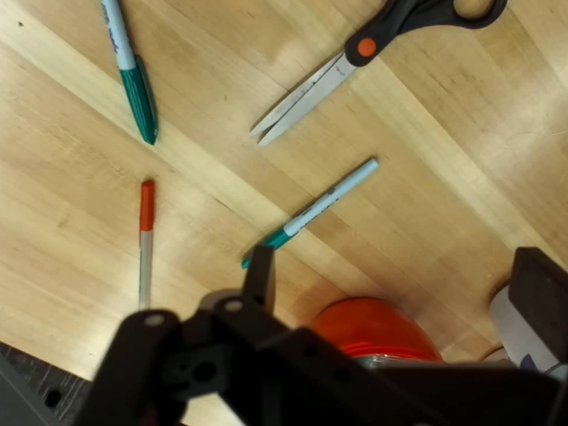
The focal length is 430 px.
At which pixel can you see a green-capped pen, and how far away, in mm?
(319,204), 335 mm

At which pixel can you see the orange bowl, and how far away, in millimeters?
[373,328], 346 millimeters

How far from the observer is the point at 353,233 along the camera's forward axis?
1.176ft

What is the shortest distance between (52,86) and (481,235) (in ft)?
1.116

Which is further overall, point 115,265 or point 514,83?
point 115,265

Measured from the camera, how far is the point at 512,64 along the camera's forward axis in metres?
0.285

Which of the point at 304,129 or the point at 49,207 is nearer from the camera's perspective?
the point at 304,129

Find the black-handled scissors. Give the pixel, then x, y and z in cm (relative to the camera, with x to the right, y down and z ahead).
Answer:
(364, 48), at (5.1, -10.4, 27.0)

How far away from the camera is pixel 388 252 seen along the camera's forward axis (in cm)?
36.9

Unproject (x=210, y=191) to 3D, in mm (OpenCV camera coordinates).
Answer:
(-56, -17, 337)

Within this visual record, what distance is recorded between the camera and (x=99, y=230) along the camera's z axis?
359mm

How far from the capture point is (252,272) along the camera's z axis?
0.134 m

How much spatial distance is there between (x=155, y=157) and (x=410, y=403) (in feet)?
0.933

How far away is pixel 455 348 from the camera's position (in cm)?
43.7

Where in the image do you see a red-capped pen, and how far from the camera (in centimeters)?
[145,242], 35.3 centimeters

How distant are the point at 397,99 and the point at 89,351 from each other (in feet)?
1.225

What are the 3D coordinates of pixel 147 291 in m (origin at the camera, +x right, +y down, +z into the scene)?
(-0.118, 0.068, 0.387)

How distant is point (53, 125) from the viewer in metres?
0.310

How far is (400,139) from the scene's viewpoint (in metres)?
0.314

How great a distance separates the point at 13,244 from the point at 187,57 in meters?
0.218

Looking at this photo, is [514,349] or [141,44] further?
[514,349]
